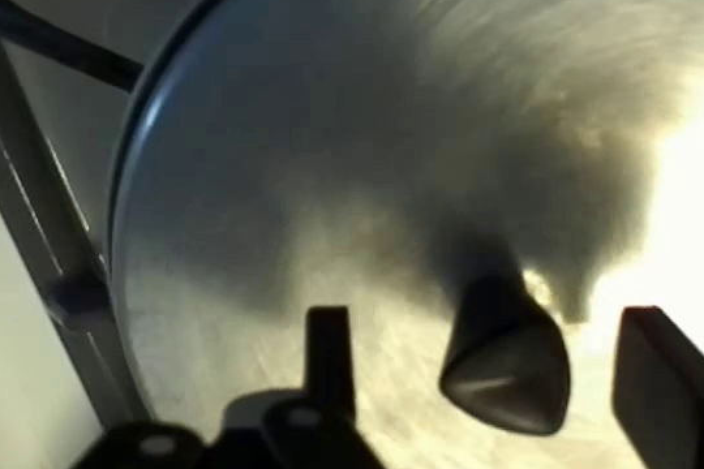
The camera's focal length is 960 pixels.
Question: width of the black knob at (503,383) less than 0.4 in?
Answer: no

Question: Say whether the round silvery lid appears up or down from the black knob in the image.
Answer: up

Question: Holding the camera still, in which sideways direction must the round silvery lid be moved to be centred in the image?
Answer: left

